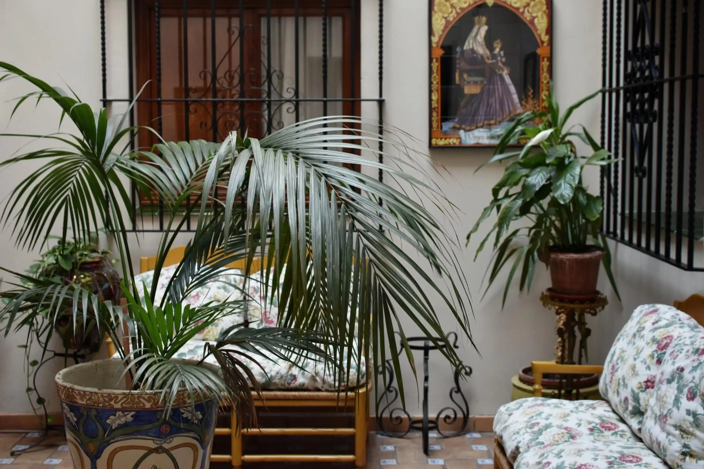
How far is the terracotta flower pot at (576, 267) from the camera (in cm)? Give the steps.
Opposite edges: (549, 258), (602, 258)
True size ~ 24.2 cm
Apparent size = 602 - 549 = 53 px
Focal length ~ 780 px
Depth = focal length * true size / apparent size = 780 * 24.2 / 53 = 356.2 cm
